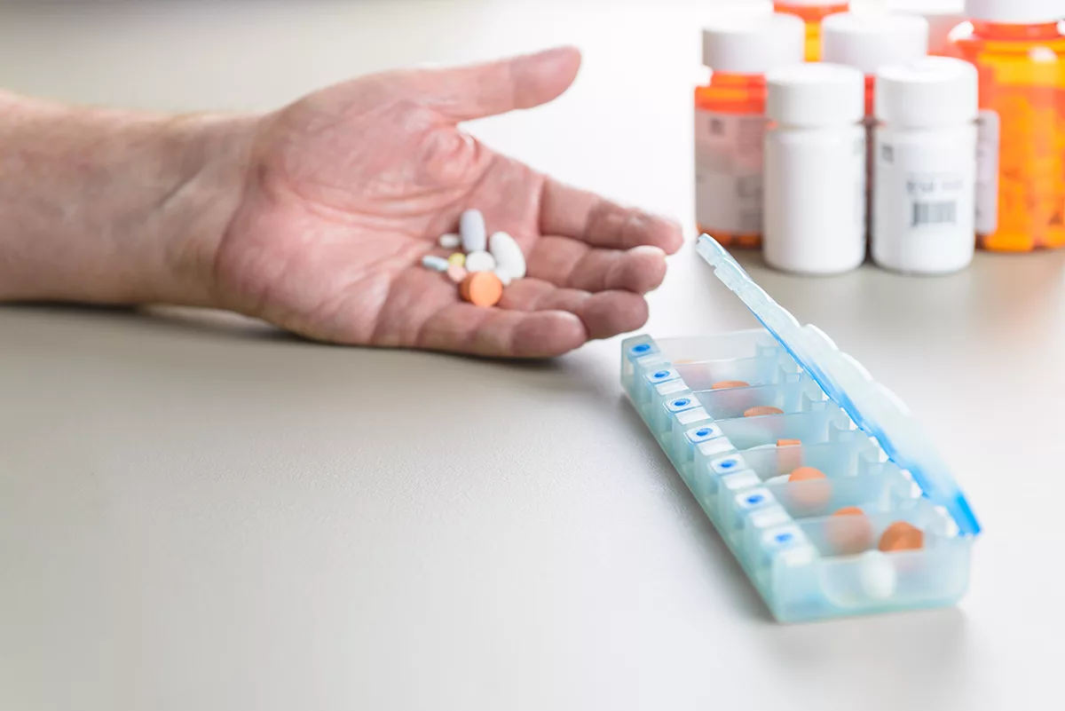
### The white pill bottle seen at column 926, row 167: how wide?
36mm

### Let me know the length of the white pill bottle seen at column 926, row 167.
81mm

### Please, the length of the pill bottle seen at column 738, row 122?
88mm

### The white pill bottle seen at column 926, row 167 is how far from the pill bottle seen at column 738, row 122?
80mm

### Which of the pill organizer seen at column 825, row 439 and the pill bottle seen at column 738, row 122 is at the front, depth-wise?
the pill organizer

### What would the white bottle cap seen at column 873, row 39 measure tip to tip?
41mm

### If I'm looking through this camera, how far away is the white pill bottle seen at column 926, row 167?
828mm

